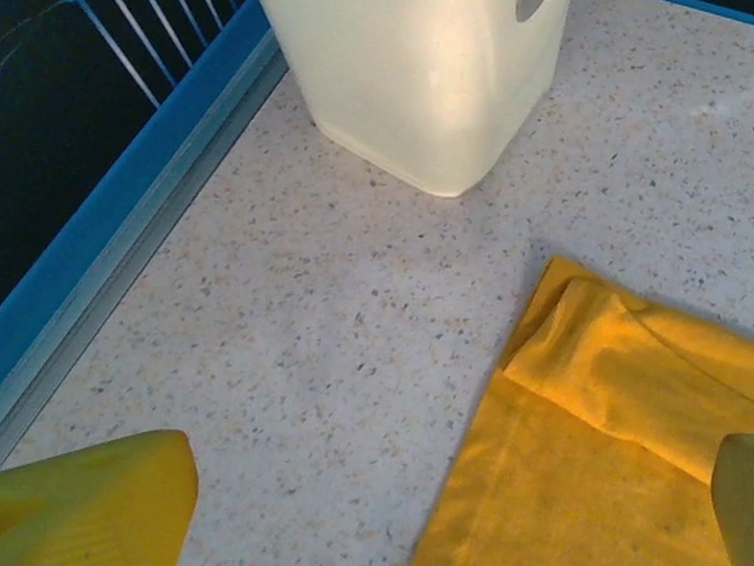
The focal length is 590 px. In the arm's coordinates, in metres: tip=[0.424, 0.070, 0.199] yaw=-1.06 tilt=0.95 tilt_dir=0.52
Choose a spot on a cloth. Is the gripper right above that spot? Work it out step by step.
Cloth: pixel (575, 507)
Where the gripper would land: (456, 522)
Gap right in the picture ≈ 0.052 m
Gap up in the picture ≈ 0.007 m
Picture right, in the arm's axes = (cos(yaw), sin(yaw)) = (cos(-1.06), sin(-1.06)) = (0.489, -0.872)
Picture up, in the arm's axes = (-sin(yaw), cos(yaw)) = (0.872, 0.489)
Move = gap right * picture right + gap up * picture up = 0.052 * (0.489, -0.872) + 0.007 * (0.872, 0.489) = (0.032, -0.042) m
New position = tip + move = (0.424, 0.070) + (0.032, -0.042) = (0.456, 0.028) m
Length of the move = sqrt(0.032^2 + (-0.042)^2) = 0.053 m
Lined up (within 0.02 m)? 0.053 >= 0.02, so no
